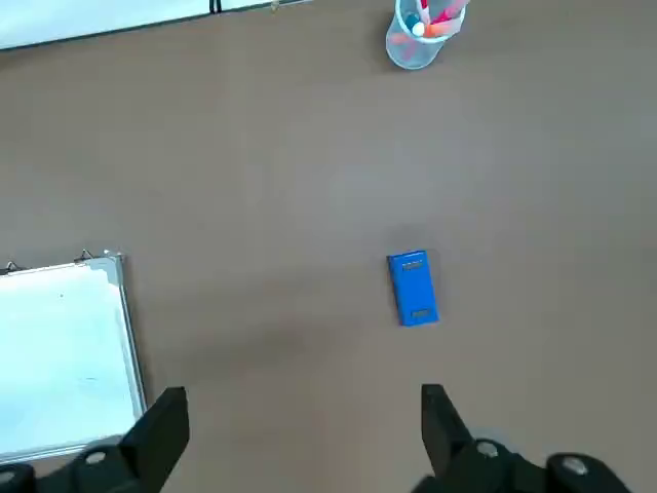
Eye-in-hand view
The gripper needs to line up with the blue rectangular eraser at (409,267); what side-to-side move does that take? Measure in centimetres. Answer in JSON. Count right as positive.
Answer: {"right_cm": 12.3}
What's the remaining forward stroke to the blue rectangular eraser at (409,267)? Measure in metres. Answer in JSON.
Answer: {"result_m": 0.430}
